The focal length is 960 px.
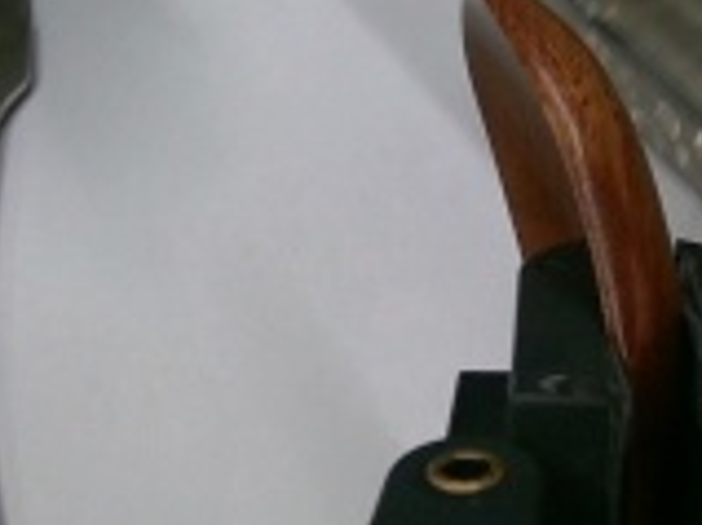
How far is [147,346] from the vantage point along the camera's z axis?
0.754 ft

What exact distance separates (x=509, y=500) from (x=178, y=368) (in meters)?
0.166

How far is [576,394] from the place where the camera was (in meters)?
0.072

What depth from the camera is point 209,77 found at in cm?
26.9

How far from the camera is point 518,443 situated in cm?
7.2

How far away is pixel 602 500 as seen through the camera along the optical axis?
0.071 m

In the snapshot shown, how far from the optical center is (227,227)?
24.1cm

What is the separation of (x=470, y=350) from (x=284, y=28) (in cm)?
11.5

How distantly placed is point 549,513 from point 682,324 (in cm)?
2.5

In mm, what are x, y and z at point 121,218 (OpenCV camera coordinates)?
(-55, -11, 252)

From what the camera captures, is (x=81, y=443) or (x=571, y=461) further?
(x=81, y=443)

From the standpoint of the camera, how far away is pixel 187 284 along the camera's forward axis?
0.236 m

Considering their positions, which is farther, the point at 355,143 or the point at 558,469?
the point at 355,143

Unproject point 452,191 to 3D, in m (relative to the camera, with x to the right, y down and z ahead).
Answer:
(0.025, -0.017, 0.228)

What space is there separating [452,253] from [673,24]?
0.072 metres

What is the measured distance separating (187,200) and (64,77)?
63 mm

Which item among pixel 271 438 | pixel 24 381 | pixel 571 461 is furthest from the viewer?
pixel 24 381

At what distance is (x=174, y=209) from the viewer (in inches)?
9.80

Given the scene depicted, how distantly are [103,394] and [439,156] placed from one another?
9.3 centimetres

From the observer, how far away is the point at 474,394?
0.087m

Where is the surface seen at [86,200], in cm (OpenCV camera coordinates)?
(-6.4, -1.6, 25.8)

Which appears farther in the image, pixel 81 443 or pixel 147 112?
pixel 147 112

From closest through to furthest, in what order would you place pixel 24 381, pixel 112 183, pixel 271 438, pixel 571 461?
pixel 571 461 < pixel 271 438 < pixel 24 381 < pixel 112 183
